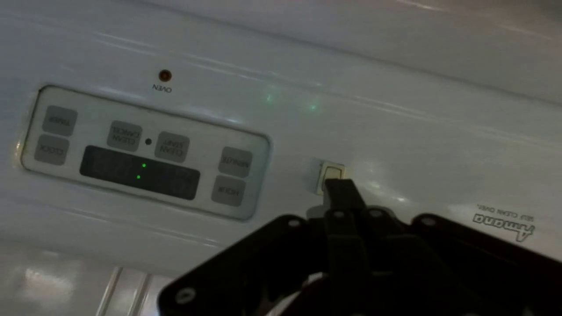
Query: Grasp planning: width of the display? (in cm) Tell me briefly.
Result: The real width of the display is roughly 1.8 cm.
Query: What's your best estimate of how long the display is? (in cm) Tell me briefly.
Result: Along its longest axis, the display measures 7.1 cm.
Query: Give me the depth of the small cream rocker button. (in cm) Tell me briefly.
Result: In this image, the depth of the small cream rocker button is roughly 19.8 cm.
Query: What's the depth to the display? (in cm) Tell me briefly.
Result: The distance between the lens and the display is 19.6 cm.
